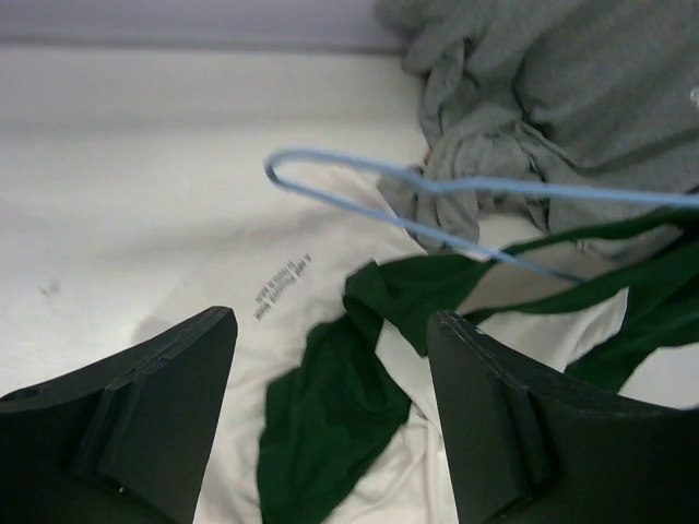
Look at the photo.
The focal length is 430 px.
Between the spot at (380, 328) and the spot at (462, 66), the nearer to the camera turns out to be the spot at (380, 328).
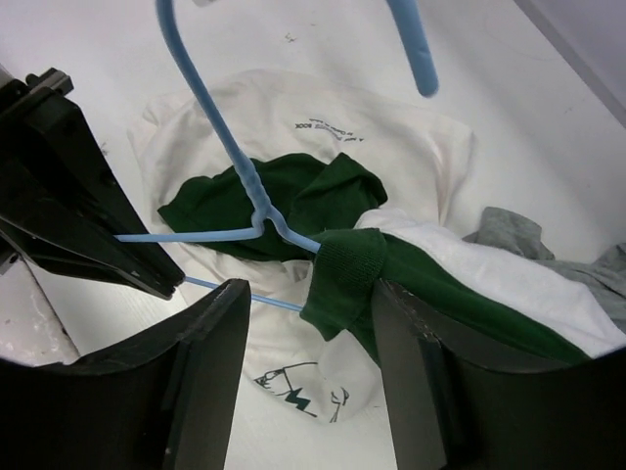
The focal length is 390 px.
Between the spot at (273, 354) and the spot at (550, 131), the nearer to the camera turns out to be the spot at (273, 354).
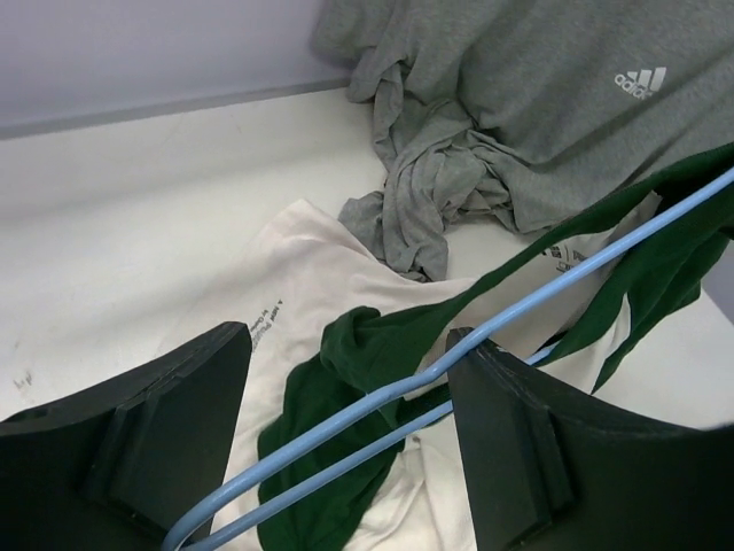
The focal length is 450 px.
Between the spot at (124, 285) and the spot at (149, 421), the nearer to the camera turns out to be the spot at (149, 421).
